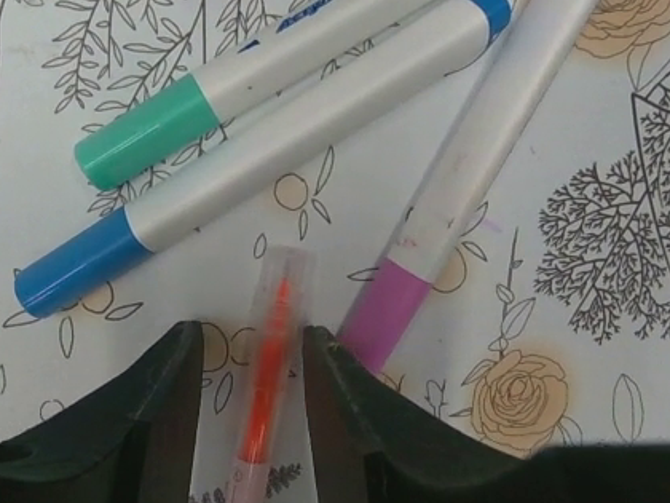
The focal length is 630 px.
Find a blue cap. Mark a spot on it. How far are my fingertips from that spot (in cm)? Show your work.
Where the fingertips would meet: pixel (251, 337), depth ≈ 14.9 cm
Blue cap: pixel (104, 251), depth ≈ 13.6 cm
Ahead = object depth - fingertip depth = 13.6 - 14.9 = -1.3 cm
Right of the fingertips ≈ -3.2 cm
Down from the fingertips ≈ -2.0 cm
Distance = √(ahead² + right² + down²) = √((-1.3)² + (-3.2)² + (-2.0)²) = 4.0 cm
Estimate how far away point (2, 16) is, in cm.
13.3
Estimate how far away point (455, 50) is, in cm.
13.2
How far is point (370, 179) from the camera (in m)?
0.15
